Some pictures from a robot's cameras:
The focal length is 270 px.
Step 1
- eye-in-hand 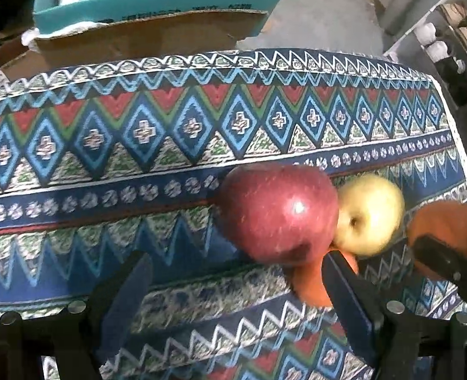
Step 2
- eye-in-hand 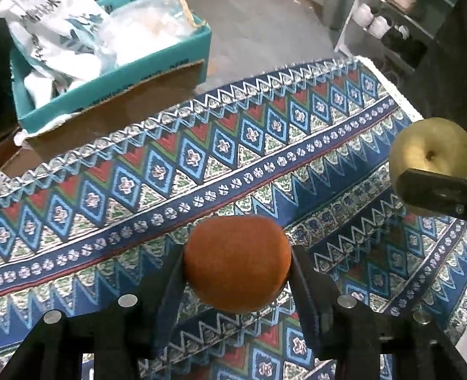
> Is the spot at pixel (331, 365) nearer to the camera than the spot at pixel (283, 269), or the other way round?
spot at pixel (283, 269)
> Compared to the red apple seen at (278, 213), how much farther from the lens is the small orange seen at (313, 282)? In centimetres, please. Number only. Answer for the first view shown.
3
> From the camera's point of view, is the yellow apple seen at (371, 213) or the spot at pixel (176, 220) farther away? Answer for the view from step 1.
spot at pixel (176, 220)
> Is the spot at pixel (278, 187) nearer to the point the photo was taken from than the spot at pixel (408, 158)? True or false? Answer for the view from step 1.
True
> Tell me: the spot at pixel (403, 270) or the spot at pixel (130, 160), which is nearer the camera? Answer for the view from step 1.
spot at pixel (130, 160)
